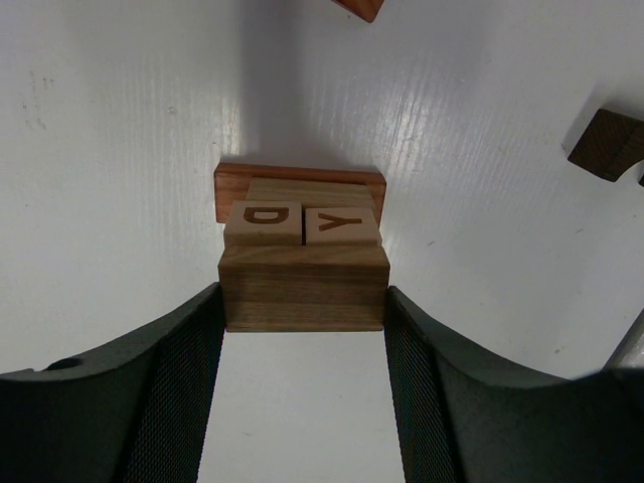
How far does the camera sit from the spot at [226, 458]? Answer in a sentence.
=> I'd estimate 13.6 inches.
How far is the spot at [196, 97] from me, looking through this camera? Answer in a sentence.
=> It's 7.6 inches away.
i need the depth for the spot at [55, 41]
Answer in a sentence.
=> That's 7.0 inches.
What's the as-the-crow-flies distance from the spot at [603, 286] to the spot at [226, 458]? Answer in a sentence.
=> I get 13.0 inches.
Find the distance between the spot at [566, 113] and the camera. Tell me briefly.
=> Close to 8.1 inches.
Estimate the camera's range to the spot at [351, 350]. Answer in a sentence.
=> It's roughly 11.2 inches from the lens.
